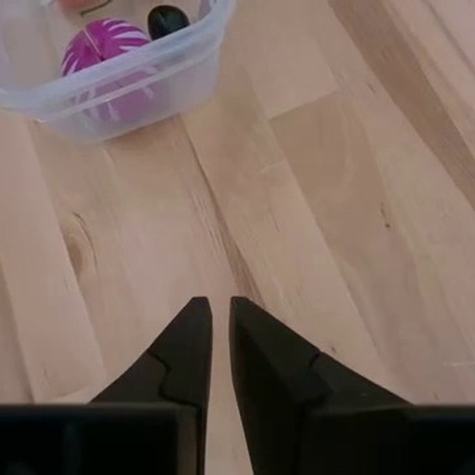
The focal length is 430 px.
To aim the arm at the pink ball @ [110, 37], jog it 2in left and 3in up.
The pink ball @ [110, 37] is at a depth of 9in.
